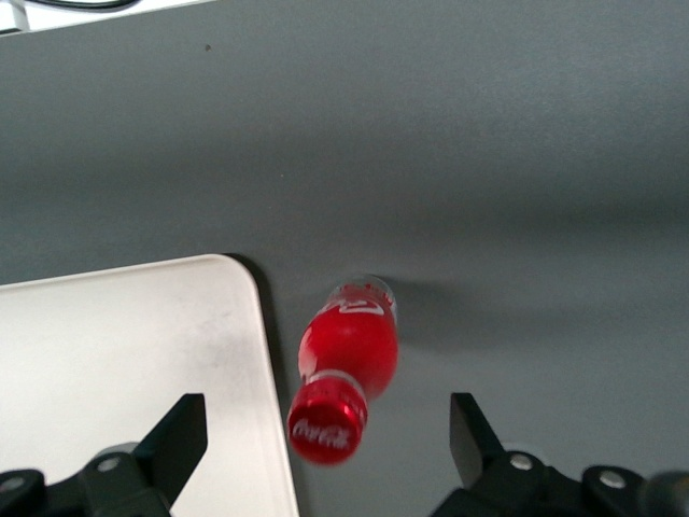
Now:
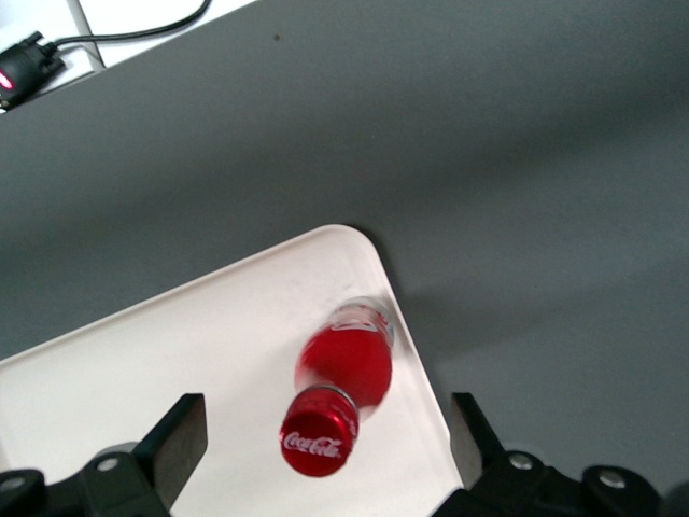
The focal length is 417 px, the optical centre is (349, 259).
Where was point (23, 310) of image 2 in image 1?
out of view
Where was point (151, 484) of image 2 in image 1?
on the gripper
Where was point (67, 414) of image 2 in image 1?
out of view
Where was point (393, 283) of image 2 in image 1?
[271, 322]
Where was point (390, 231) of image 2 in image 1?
[279, 272]
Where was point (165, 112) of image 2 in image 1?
[81, 97]
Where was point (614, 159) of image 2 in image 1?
[511, 257]
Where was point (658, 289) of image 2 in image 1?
[519, 389]
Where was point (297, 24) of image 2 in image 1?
[231, 38]
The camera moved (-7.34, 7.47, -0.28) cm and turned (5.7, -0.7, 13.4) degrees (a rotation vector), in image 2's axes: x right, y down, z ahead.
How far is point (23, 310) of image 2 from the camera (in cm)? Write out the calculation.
Same point in image 1: out of view, so can't triangulate
Depth by eye ~ 34.0 cm
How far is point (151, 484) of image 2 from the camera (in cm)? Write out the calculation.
Same point in image 1: it moves with the camera, so can't triangulate
Depth by eye ~ 10.5 cm
